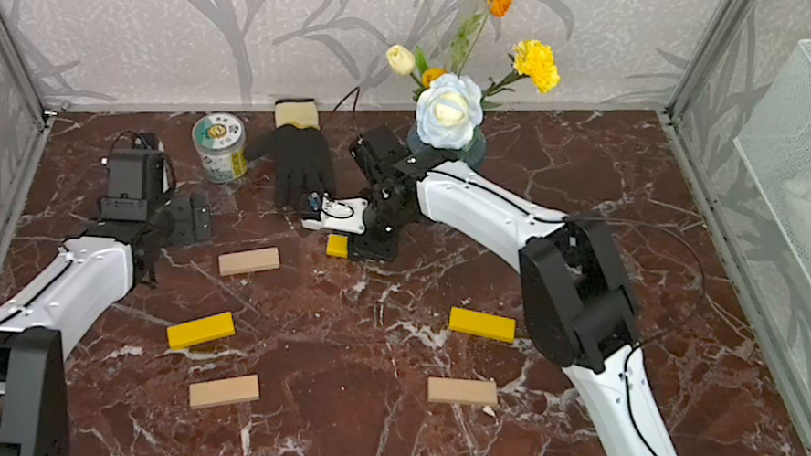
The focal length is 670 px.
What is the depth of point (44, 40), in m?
1.151
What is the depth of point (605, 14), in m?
1.128
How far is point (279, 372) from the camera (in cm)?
91.9
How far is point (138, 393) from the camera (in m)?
0.902
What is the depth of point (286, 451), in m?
0.854
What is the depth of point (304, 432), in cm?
86.7
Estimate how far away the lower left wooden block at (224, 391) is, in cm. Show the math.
Real size ~ 9.2 cm
Edge pixels: (190, 396), (259, 386)
Size in the image = sqrt((259 - 190)**2 + (396 - 386)**2) = 70 px
Distance = focal length * real size / size in the image = 670 * 9.2 / 70 = 88.1 cm
